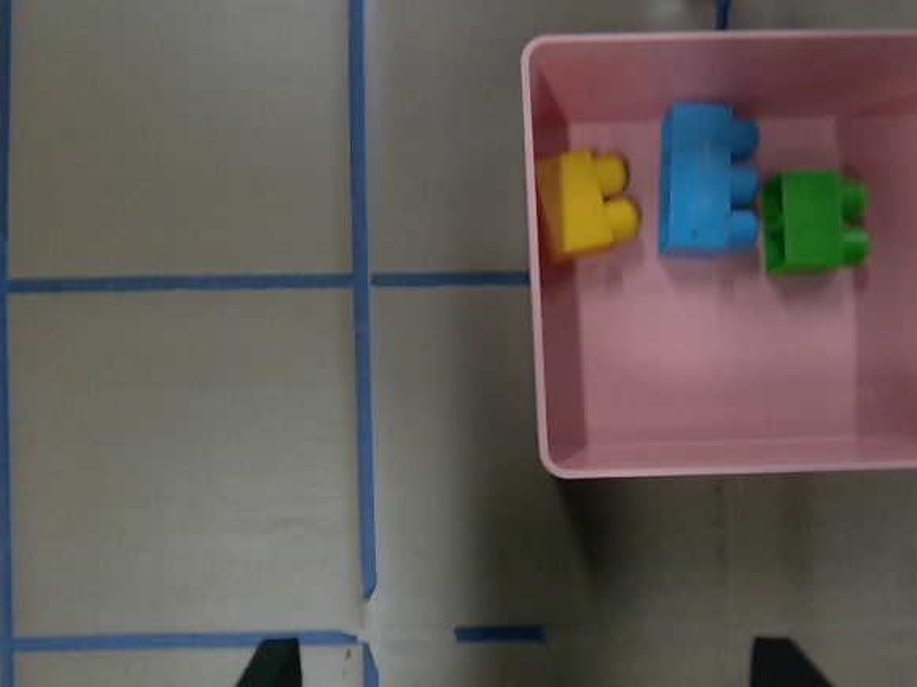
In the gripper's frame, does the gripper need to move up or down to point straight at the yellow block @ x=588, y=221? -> Move the gripper up.
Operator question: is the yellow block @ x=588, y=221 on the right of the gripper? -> yes
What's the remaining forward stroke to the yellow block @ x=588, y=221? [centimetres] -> 31.5 centimetres more.
